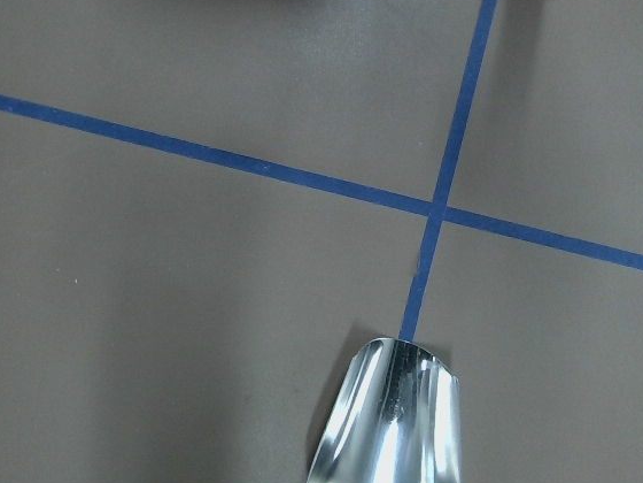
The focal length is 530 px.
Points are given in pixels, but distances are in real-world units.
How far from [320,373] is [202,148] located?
16.7 cm

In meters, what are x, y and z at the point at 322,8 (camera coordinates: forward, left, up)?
(0.352, 0.000, 0.155)

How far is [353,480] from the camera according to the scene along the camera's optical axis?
32.9cm

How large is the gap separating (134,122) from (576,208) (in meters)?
0.301

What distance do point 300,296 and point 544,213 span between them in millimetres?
174

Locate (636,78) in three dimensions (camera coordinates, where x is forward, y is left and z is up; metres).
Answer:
(0.367, -0.215, 0.111)

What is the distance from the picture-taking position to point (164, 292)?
0.346 m

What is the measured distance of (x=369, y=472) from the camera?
32.9 cm

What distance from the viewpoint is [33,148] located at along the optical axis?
34.0 centimetres

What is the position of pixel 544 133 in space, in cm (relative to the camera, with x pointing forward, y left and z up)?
(36.2, -15.1, 7.3)

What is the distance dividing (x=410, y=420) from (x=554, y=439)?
0.349ft

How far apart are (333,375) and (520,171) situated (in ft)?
0.609

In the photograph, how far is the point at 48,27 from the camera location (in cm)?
34.1

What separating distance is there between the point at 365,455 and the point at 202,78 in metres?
0.262

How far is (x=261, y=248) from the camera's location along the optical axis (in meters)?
0.350

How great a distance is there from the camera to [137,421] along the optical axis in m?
0.345

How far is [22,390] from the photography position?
33.9cm

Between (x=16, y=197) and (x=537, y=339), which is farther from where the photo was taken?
(x=537, y=339)

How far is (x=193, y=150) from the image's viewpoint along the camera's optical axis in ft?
1.137
